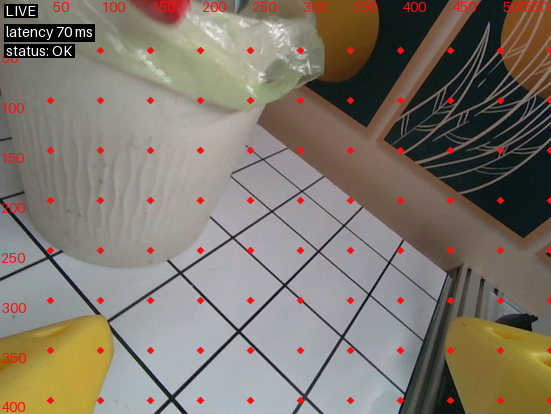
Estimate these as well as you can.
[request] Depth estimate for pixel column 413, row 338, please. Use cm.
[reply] 48.8
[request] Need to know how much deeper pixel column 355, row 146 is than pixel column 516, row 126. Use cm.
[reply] 16.4
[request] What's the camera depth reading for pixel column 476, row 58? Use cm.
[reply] 54.8
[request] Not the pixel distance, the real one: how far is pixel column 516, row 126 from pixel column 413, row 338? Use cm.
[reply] 38.2
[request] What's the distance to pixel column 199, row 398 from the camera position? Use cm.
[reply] 32.6
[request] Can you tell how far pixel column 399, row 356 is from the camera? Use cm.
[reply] 45.6
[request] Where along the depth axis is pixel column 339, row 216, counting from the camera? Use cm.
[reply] 62.8
